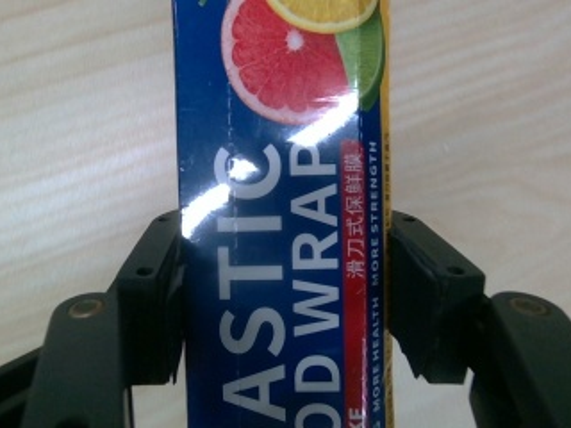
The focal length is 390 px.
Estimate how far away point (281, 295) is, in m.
0.083
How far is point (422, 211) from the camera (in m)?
0.150
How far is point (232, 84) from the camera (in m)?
0.084
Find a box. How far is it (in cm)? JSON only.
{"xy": [281, 93], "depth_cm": 8.4}
